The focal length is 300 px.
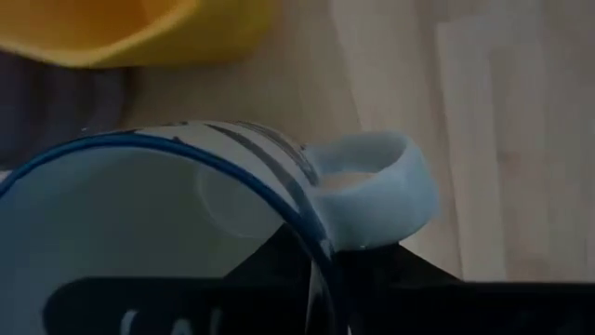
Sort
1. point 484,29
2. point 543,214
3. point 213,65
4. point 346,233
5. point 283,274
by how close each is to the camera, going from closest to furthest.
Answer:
point 283,274, point 346,233, point 213,65, point 484,29, point 543,214

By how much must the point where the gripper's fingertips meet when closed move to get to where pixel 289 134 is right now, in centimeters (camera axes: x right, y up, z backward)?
(-1.5, 3.8, -5.2)

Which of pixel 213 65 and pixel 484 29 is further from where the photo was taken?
pixel 484 29

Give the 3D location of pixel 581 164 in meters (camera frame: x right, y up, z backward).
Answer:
(0.289, 0.006, -0.305)

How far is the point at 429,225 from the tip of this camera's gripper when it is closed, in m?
0.256

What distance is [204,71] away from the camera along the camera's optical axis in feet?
0.510

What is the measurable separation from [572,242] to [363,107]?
27.4 centimetres

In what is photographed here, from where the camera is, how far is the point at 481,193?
1.034 feet

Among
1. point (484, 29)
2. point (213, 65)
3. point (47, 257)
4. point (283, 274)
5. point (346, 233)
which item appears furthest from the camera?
point (484, 29)

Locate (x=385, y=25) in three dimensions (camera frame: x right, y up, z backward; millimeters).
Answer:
(80, 136, -281)

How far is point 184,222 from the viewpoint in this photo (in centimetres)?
14.3

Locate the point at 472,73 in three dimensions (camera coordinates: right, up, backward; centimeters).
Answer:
(16.7, 9.4, -28.8)

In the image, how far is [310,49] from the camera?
0.151 meters

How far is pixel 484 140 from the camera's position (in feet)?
0.992

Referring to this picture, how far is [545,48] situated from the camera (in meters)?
0.280

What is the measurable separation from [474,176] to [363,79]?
15.4 centimetres

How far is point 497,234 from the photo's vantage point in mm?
326

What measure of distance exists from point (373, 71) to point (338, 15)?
0.061 meters

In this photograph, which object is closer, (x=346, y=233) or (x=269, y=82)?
(x=346, y=233)

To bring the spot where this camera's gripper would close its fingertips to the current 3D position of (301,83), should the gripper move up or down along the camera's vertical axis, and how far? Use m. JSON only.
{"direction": "up", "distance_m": 0.064}

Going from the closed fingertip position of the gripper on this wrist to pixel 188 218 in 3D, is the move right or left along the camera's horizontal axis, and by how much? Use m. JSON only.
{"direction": "left", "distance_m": 0.064}

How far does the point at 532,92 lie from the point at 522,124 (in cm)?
3.1

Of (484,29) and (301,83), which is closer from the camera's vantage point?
(301,83)

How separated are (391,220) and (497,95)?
283 millimetres

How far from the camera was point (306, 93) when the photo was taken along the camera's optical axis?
15.6cm

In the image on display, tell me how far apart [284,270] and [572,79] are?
36.3cm

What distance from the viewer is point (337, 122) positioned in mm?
159
